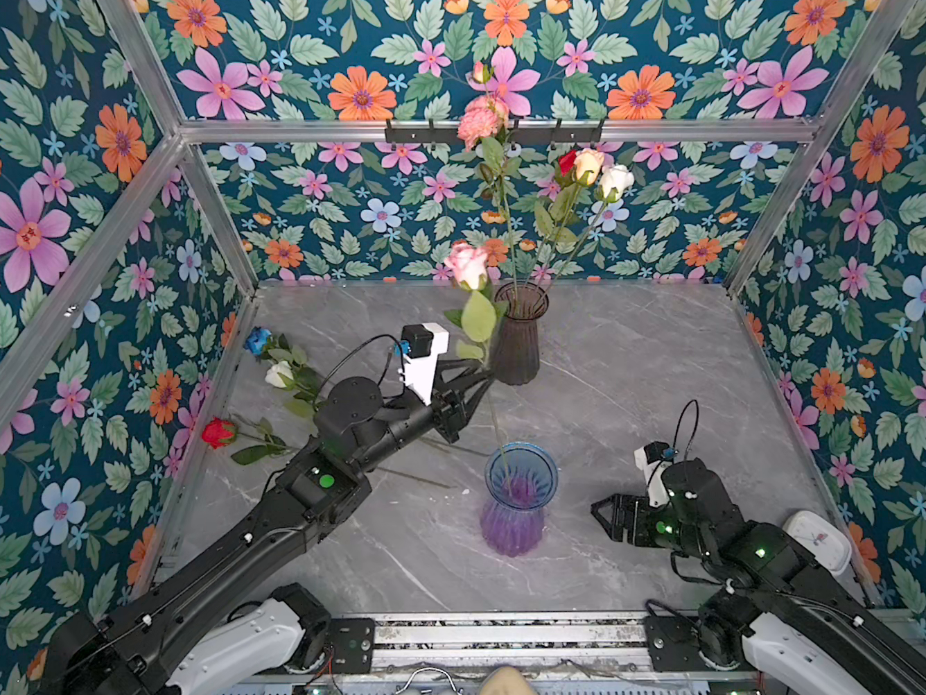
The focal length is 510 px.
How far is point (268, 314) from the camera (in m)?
1.171
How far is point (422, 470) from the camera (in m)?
0.936
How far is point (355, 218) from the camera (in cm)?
111.9
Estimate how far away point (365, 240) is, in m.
1.160
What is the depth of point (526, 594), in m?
0.803
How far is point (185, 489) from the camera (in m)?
0.956
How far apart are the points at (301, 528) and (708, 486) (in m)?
0.465
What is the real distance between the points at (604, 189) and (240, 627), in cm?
76.6
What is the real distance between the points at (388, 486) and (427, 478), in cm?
7.2
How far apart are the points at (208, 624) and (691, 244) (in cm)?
114.3
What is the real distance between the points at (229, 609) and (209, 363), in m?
0.744
